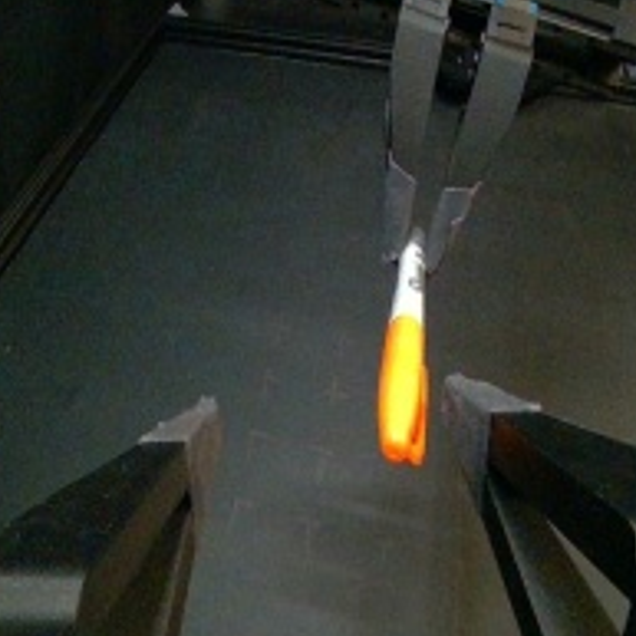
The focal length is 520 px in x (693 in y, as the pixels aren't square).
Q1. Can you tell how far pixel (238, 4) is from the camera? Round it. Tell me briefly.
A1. I'd say 29 in.

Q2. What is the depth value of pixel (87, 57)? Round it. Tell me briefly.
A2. The camera is 22 in from pixel (87, 57).

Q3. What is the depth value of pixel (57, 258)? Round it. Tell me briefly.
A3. Looks like 18 in.

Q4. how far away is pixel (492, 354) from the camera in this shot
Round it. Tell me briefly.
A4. Roughly 16 in from the viewpoint.

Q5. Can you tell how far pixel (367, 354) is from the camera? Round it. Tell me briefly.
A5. About 16 in.

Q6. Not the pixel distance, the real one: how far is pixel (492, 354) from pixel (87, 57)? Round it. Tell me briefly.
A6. 19 in

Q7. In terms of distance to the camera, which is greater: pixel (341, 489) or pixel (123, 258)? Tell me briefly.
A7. Pixel (123, 258) is further away.

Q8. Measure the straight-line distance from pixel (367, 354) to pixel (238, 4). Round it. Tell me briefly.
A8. It comes to 20 in.

